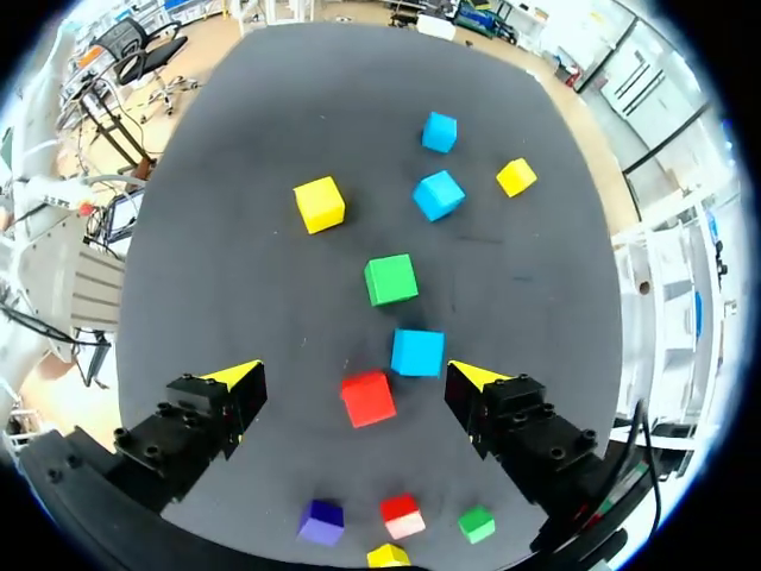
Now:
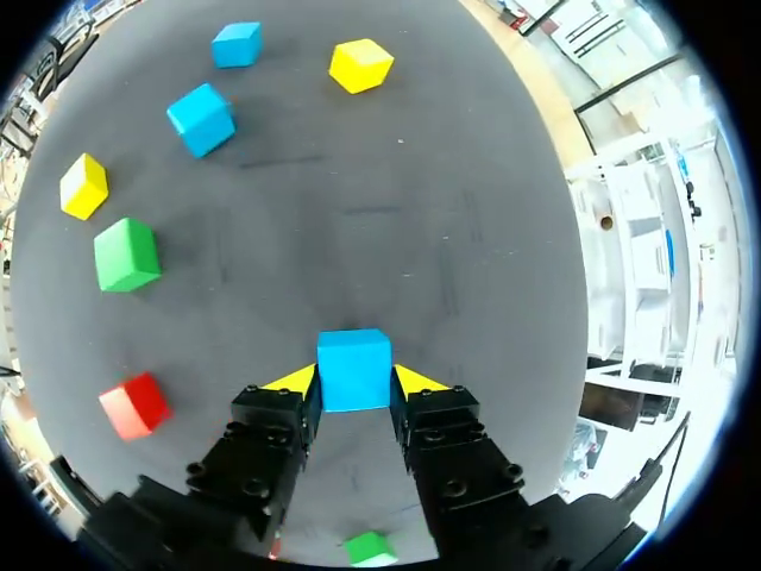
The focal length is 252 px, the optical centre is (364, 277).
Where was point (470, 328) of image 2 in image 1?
[562, 352]
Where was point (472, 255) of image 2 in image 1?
[565, 308]
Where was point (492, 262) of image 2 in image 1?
[574, 313]
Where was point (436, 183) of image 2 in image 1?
[552, 264]
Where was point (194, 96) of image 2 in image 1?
[441, 180]
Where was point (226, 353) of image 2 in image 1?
[448, 357]
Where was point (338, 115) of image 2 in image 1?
[506, 212]
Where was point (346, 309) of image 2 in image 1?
[512, 334]
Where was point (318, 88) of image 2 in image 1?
[492, 187]
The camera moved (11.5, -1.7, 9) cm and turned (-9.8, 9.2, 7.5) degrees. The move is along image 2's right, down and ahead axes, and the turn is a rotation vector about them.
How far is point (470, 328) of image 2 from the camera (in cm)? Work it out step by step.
Match in image 1: (562, 352)
Lens distortion: too large to triangulate
Depth by eye: about 15.0 cm
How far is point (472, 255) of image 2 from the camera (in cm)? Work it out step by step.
Match in image 1: (565, 308)
Lens distortion: too large to triangulate
Depth by eye: about 15.5 cm
